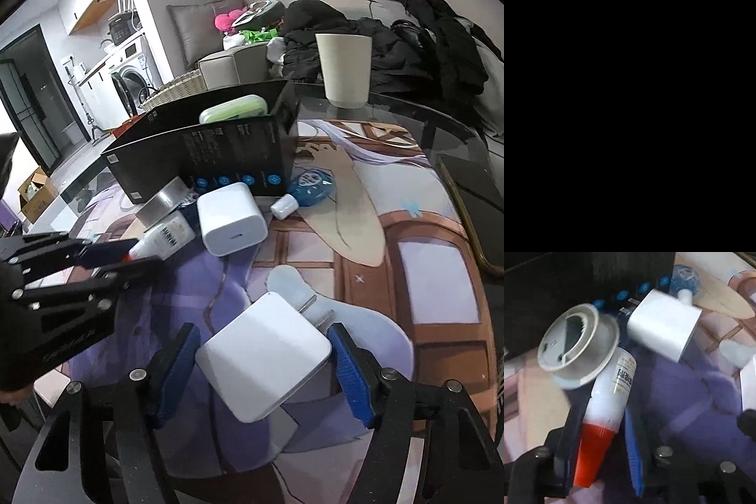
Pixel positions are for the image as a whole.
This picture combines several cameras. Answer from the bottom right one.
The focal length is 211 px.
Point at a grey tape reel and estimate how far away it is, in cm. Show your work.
Pixel: (577, 343)
Opposite edges: (552, 374), (607, 314)
Size in pixels = √((607 - 552)² + (374 - 314)²) = 81 px
Real size ≈ 5.0 cm
Distance from the camera = focal length · real size / size in pixels = 211 · 5.0 / 81 = 13.0 cm
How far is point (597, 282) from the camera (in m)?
0.143
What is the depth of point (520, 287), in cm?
11.7
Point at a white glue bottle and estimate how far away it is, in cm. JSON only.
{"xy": [609, 400], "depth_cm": 11.7}
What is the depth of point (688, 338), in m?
0.130
